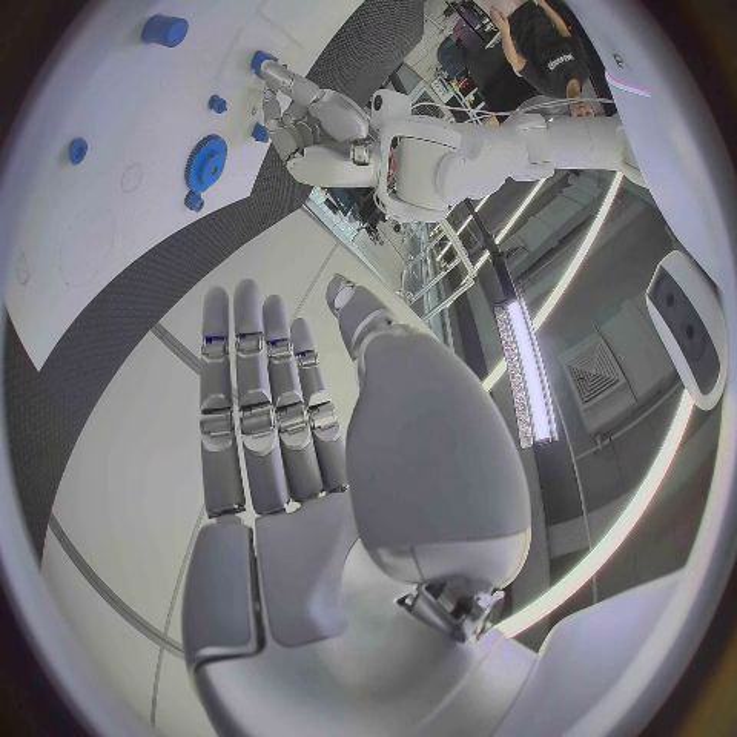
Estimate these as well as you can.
The surface at <258, 215> sits 0.411m from the camera.
Of the surface at <188, 246> and the surface at <226, 208>, the one sitting further away is the surface at <226, 208>.
The surface at <214, 237> has a depth from the camera of 0.296m.
